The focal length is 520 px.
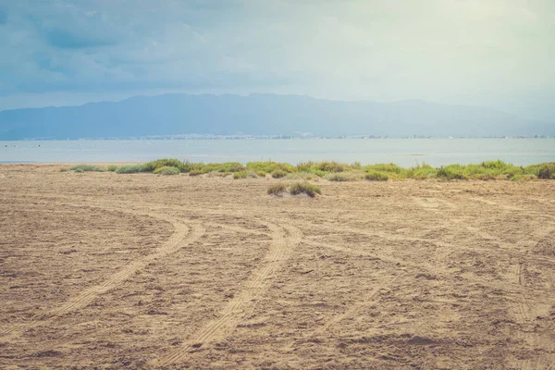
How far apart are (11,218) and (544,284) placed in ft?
36.7

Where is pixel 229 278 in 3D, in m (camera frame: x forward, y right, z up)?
(6.80, -0.62, -1.22)

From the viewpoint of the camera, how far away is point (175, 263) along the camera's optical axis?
7.72 metres

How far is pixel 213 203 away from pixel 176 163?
1751 centimetres

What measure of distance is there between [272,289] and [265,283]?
317 millimetres

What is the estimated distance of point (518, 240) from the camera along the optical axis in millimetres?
9312

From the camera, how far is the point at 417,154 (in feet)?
226

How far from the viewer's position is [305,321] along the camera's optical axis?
5.19 meters

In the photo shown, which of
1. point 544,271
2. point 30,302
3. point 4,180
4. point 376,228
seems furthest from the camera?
point 4,180

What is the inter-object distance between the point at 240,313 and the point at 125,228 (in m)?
6.30

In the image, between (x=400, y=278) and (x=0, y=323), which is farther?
(x=400, y=278)

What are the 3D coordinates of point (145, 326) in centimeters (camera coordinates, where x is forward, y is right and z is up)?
(505, -128, -138)

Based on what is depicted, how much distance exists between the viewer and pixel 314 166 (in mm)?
30672

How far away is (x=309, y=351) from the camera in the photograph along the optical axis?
4.47 metres

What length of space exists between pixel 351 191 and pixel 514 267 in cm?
1168

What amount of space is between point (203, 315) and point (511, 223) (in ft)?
27.0

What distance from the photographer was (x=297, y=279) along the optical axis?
6742mm

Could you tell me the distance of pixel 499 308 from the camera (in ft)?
18.1

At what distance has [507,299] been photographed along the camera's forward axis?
5848mm

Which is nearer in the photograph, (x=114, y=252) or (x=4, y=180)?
(x=114, y=252)

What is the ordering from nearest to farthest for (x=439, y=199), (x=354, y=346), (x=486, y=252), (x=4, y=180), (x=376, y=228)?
(x=354, y=346)
(x=486, y=252)
(x=376, y=228)
(x=439, y=199)
(x=4, y=180)

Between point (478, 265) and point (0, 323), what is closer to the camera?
point (0, 323)

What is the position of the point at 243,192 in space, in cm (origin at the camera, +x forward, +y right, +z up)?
(1850, -120, -28)
